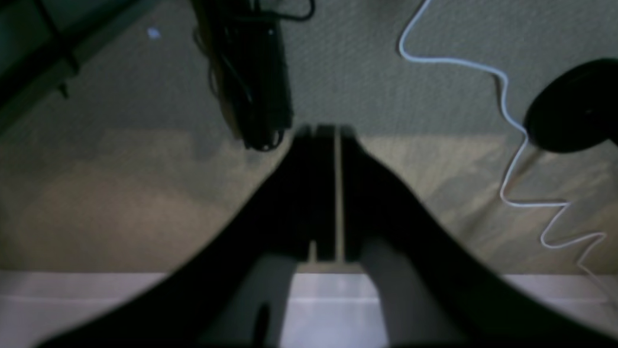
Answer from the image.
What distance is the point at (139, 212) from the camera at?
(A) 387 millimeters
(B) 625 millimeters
(A) 387 millimeters
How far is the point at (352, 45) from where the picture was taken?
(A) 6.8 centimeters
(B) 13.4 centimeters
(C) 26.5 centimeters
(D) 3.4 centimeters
(C) 26.5 centimeters
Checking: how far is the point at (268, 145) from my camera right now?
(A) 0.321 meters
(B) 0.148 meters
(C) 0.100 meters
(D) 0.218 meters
(A) 0.321 meters
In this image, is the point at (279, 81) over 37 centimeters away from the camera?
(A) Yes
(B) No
(B) No
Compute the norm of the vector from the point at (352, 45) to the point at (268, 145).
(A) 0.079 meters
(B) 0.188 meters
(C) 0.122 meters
(C) 0.122 meters
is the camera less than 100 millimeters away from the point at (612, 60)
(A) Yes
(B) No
(B) No
